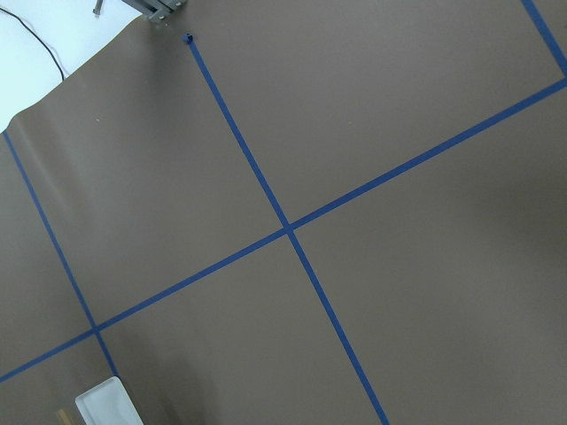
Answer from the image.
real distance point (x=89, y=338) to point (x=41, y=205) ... 0.252 metres
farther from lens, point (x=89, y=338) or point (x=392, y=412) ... point (x=89, y=338)
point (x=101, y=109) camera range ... 0.675 metres
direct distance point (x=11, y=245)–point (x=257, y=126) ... 0.530 metres
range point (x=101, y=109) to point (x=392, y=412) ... 0.643 metres
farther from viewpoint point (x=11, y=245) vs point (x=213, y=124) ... point (x=11, y=245)
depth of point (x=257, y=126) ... 0.595 metres
